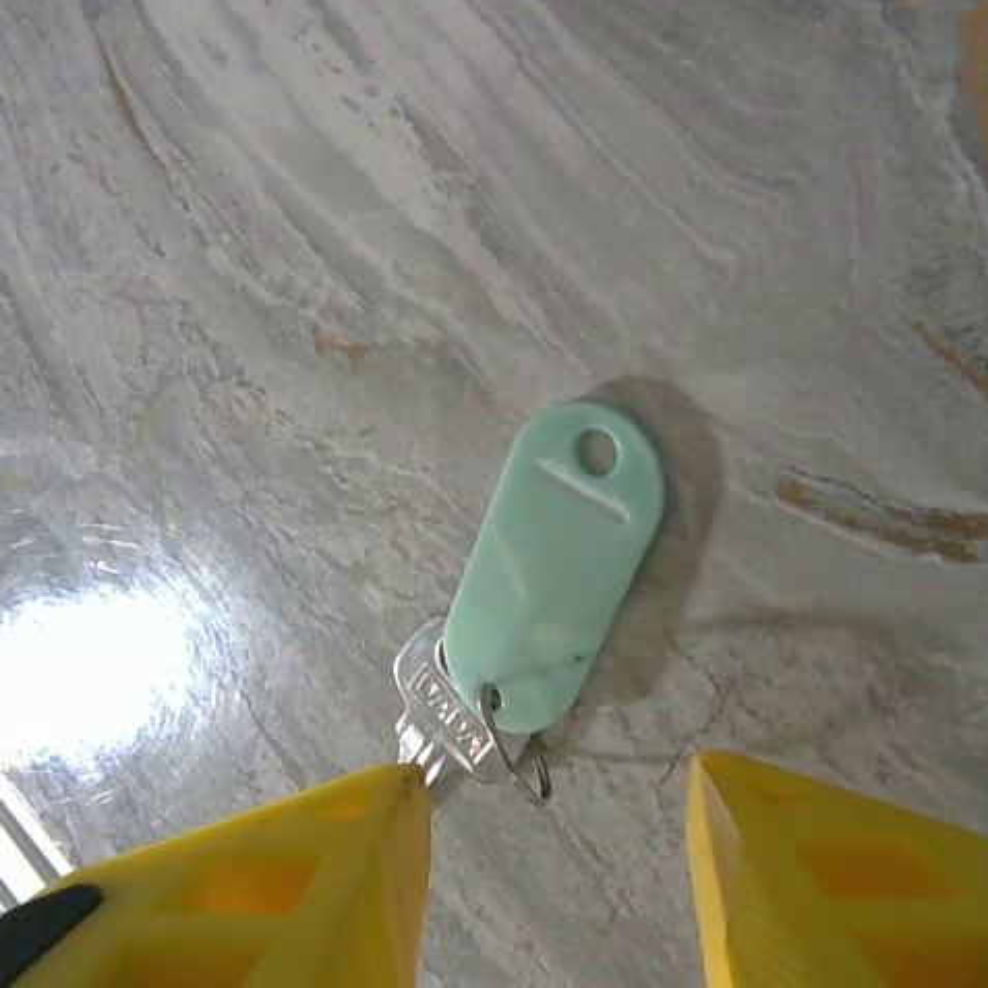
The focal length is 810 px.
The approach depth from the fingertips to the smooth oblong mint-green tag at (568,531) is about 2.4 centimetres.
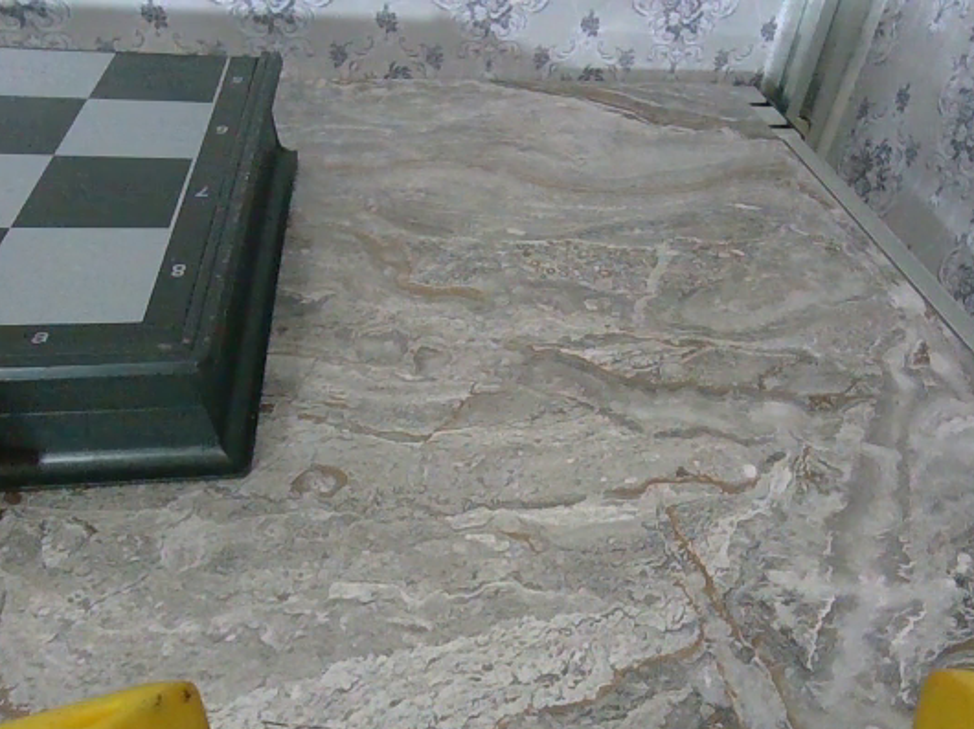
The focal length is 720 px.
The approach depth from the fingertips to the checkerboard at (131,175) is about 15.9 centimetres.
